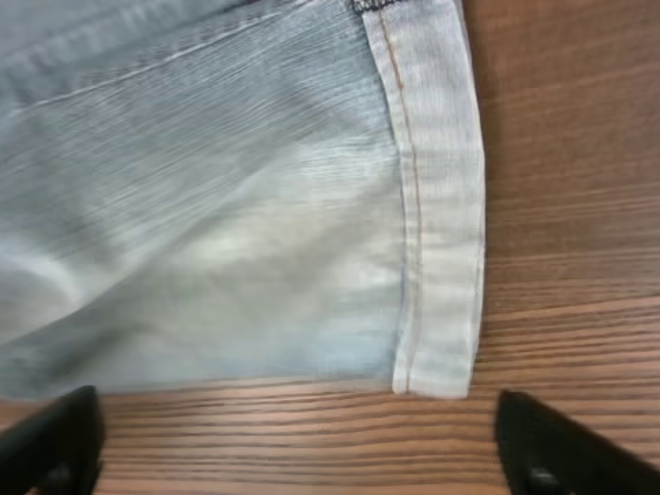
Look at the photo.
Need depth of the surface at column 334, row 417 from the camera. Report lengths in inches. 9.9 inches
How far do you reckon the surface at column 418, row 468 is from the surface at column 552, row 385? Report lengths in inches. 3.4 inches
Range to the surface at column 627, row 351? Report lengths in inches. 7.9 inches
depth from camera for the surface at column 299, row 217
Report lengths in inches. 8.5 inches
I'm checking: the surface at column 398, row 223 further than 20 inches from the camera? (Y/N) N
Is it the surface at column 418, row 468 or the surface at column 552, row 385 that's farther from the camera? the surface at column 418, row 468
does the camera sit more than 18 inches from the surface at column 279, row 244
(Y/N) N
